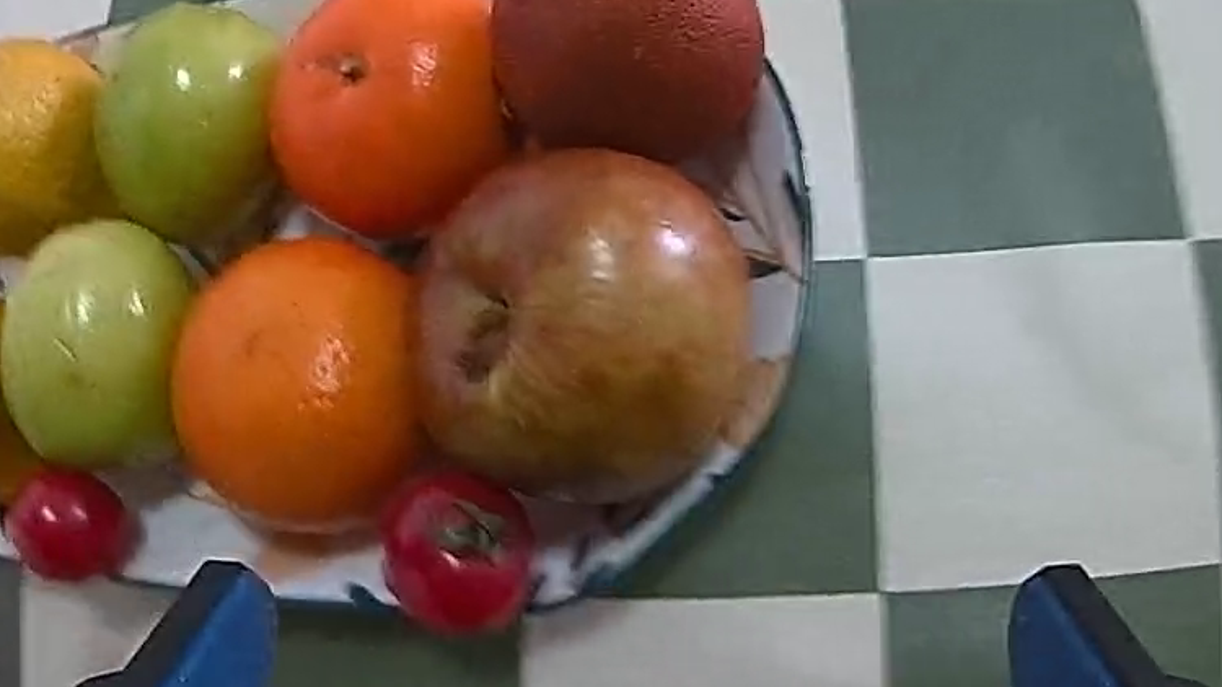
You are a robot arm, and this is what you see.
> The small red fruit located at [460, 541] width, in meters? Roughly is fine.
0.03 meters
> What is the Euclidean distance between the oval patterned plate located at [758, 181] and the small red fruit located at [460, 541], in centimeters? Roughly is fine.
10 centimeters
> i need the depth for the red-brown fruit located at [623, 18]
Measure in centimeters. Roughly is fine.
18 centimeters
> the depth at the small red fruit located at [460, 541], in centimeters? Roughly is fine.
18 centimeters
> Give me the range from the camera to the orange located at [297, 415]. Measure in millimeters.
188 millimeters
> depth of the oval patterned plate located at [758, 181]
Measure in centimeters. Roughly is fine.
21 centimeters
